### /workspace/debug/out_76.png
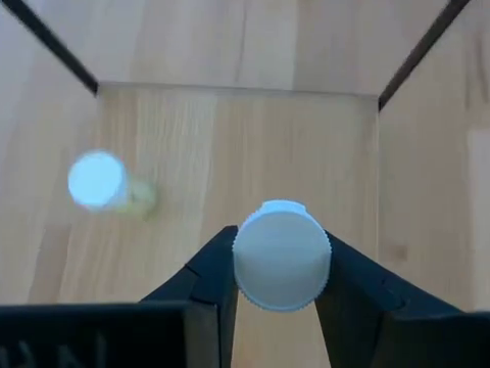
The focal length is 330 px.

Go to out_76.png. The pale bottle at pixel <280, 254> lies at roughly 0.089 m from the camera.
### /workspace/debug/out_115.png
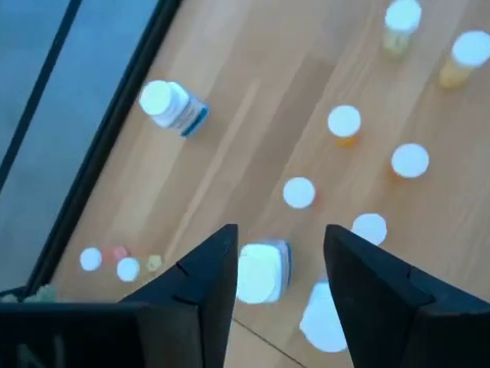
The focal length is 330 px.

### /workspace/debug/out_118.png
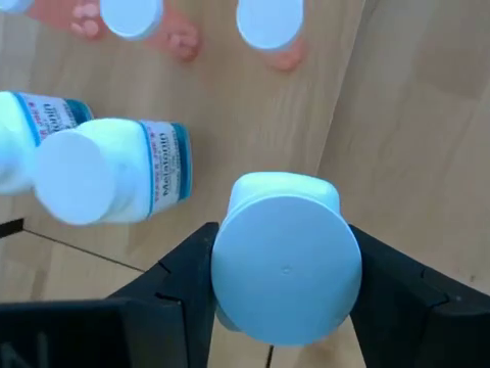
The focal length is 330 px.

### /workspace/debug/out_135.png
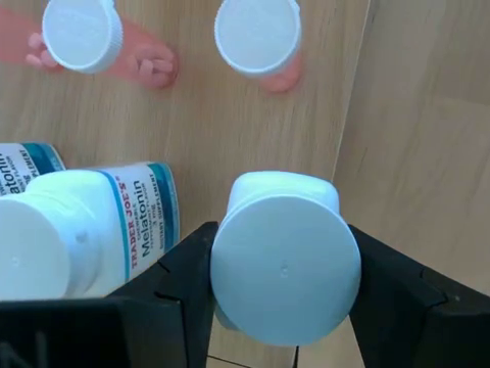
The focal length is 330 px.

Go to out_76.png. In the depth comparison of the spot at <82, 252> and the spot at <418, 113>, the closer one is the spot at <82, 252>.
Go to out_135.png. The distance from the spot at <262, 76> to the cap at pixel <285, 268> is 0.059 m.
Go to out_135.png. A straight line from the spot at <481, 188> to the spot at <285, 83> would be 0.135 m long.
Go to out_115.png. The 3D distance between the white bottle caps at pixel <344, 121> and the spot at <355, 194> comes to 0.085 m.
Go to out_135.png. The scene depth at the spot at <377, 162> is 0.199 m.
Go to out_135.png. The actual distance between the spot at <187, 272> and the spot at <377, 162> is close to 0.160 m.
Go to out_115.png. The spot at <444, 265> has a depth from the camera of 0.295 m.
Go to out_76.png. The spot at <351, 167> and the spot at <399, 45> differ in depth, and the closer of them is the spot at <351, 167>.
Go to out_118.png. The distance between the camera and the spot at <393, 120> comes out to 0.224 m.
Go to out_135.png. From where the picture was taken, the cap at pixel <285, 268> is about 0.079 m away.
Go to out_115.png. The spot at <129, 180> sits 0.462 m from the camera.
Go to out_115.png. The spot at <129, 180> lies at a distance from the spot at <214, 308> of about 0.419 m.
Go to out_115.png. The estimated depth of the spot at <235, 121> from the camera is 0.420 m.
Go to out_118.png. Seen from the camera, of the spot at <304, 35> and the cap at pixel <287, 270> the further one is the spot at <304, 35>.
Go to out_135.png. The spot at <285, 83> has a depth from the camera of 0.150 m.
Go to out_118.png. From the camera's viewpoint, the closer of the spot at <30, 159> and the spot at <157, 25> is the spot at <157, 25>.
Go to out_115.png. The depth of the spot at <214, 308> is 0.074 m.
